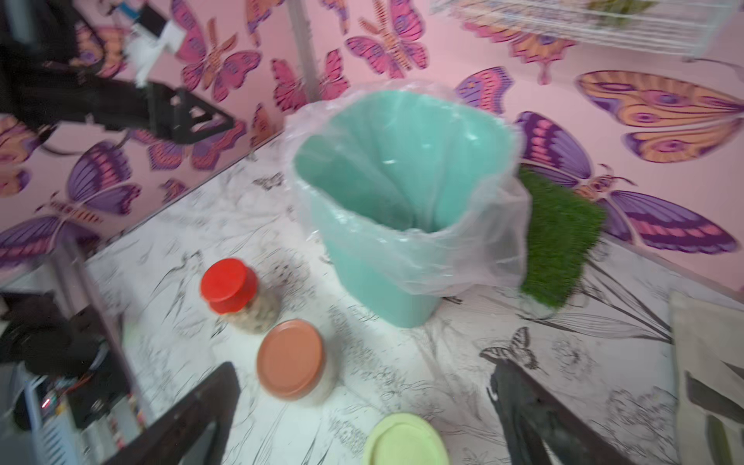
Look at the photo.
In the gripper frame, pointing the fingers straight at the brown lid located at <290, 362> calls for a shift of 9.1 centimetres left and 18.5 centimetres down.
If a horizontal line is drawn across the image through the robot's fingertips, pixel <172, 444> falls below it.
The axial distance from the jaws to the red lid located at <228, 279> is 22.9 centimetres.
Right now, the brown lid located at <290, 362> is 25.5 centimetres from the gripper tips.
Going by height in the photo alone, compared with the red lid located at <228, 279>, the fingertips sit lower.
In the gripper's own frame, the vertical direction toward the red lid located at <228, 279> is down.
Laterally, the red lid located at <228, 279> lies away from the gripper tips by 19.1 centimetres left.
